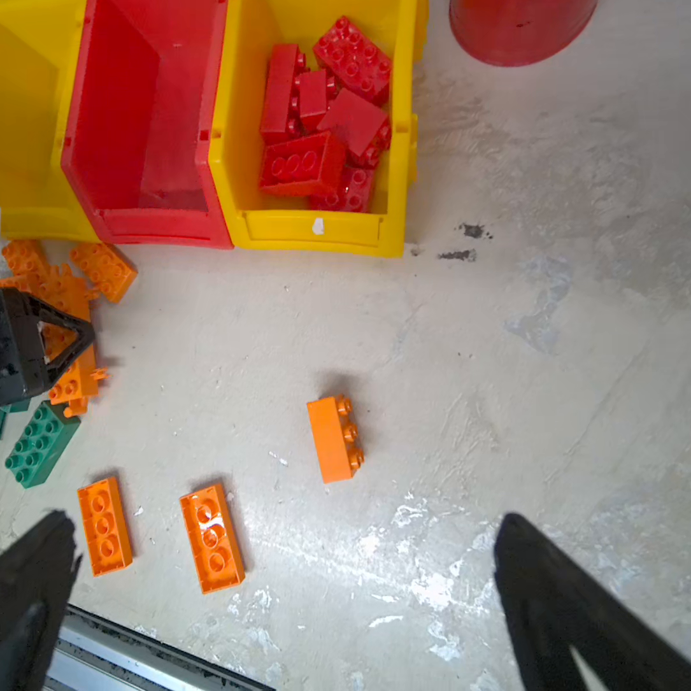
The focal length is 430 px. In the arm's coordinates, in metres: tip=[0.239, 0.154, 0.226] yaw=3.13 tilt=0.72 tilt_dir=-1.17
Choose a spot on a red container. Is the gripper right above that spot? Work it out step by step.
Red container: at (136, 169)
Going straight down, the gripper lands at: (386, 440)
Error right in the image ≈ -0.200 m
Error up in the image ≈ 0.209 m
Image right, in the arm's axes = (cos(yaw), sin(yaw)) = (cos(3.13), sin(3.13)) = (-1.000, 0.012)
Image up, in the arm's axes = (-sin(yaw), cos(yaw)) = (-0.012, -1.000)
Move = error right × image right + error up × image up = -0.200 × (-1.000, 0.012) + 0.209 × (-0.012, -1.000) = (0.197, -0.211) m
New position = tip + move = (0.239, 0.154) + (0.197, -0.211) = (0.436, -0.057) m
Length of the move = √(0.197² + (-0.211)²) = 0.289 m
Lined up (within 0.02 m)? 0.289 ≥ 0.02, so no
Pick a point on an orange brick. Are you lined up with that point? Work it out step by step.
Orange brick: at (107, 533)
Going straight down, the gripper lands at: (386, 440)
Error right in the image ≈ -0.217 m
Error up in the image ≈ -0.073 m
Image right, in the arm's axes = (cos(yaw), sin(yaw)) = (cos(3.13), sin(3.13)) = (-1.000, 0.012)
Image up, in the arm's axes = (-sin(yaw), cos(yaw)) = (-0.012, -1.000)
Move = error right × image right + error up × image up = -0.217 × (-1.000, 0.012) + (-0.073) × (-0.012, -1.000) = (0.218, 0.070) m
New position = tip + move = (0.239, 0.154) + (0.218, 0.070) = (0.457, 0.224) m
Length of the move = √(0.218² + 0.070²) = 0.229 m
Lined up (within 0.02 m)? 0.229 ≥ 0.02, so no
